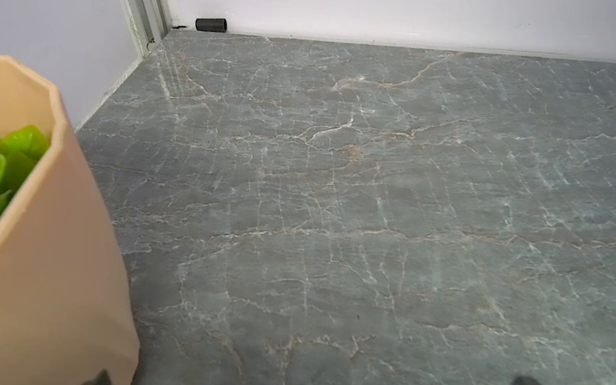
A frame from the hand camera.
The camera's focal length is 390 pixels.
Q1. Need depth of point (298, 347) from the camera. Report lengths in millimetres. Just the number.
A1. 195

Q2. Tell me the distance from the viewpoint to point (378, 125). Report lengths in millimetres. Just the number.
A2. 309

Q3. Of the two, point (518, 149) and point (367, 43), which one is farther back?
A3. point (367, 43)

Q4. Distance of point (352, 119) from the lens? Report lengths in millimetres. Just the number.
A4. 314

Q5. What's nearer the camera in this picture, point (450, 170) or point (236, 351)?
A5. point (236, 351)

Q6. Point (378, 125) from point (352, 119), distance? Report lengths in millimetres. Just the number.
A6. 21

